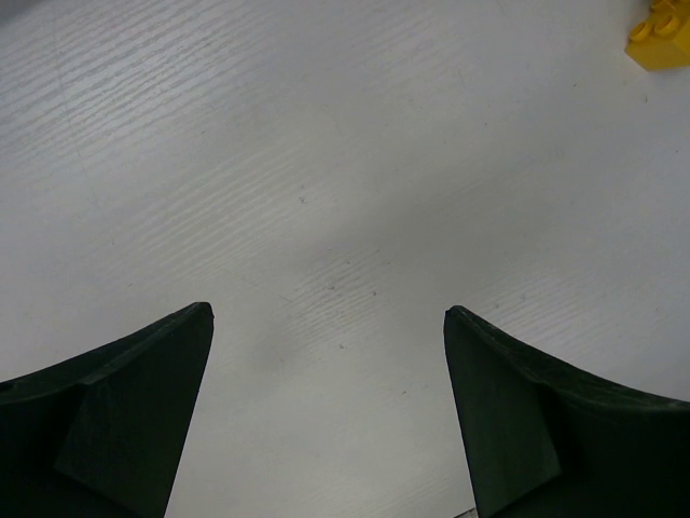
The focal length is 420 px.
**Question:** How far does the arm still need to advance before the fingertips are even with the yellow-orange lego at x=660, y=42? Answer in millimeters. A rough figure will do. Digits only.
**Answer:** 127

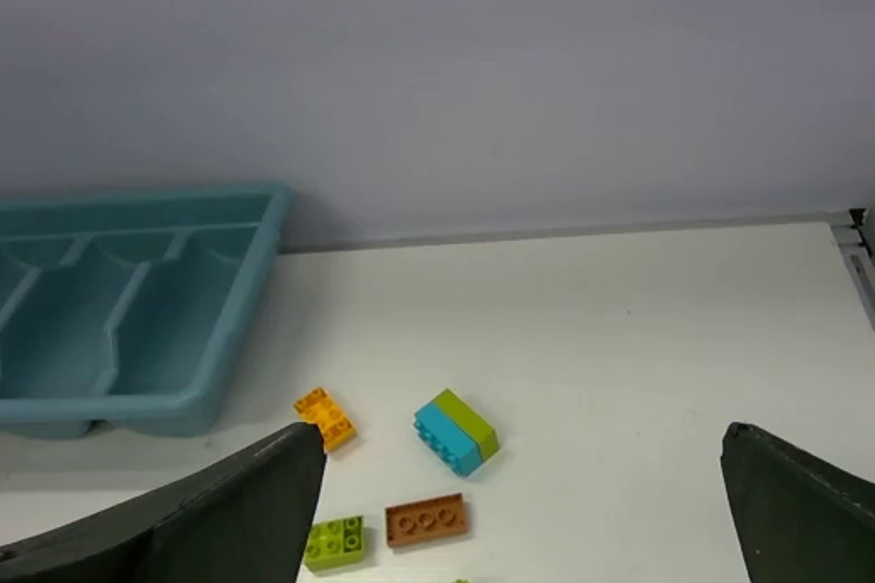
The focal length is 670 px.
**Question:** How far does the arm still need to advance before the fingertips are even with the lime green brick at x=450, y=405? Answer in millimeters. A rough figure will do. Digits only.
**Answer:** 253

